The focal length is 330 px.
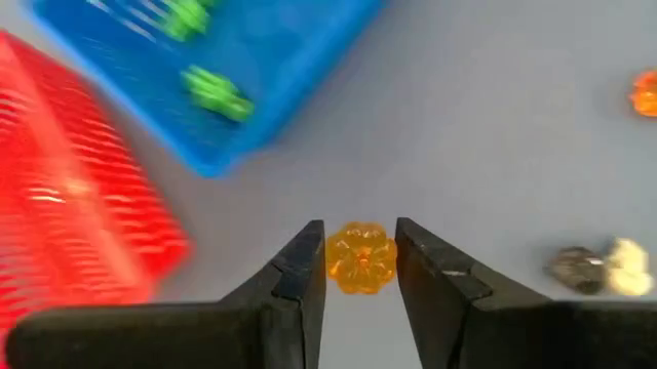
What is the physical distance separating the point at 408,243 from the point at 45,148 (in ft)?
0.72

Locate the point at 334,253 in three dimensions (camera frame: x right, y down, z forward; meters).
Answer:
(0.003, 0.021, 0.101)

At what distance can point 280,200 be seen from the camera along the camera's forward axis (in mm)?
178

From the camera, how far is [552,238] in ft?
0.52

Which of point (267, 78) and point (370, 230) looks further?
point (267, 78)

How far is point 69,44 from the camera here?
0.13m

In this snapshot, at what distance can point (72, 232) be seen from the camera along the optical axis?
19.5 centimetres

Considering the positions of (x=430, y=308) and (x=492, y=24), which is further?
(x=492, y=24)

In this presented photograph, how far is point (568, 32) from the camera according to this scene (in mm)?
156

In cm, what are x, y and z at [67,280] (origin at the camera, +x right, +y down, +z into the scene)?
(-15.2, 5.6, 19.4)

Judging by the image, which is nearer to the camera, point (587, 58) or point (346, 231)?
point (346, 231)

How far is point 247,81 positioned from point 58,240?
0.15 meters

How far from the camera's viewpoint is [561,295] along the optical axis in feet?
0.51

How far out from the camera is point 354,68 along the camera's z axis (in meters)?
0.17

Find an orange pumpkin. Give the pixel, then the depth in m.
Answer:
[360, 255], 0.100 m

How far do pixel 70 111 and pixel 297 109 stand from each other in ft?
0.35

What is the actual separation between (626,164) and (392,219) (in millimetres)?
110

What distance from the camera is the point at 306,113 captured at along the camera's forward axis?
17.5 centimetres
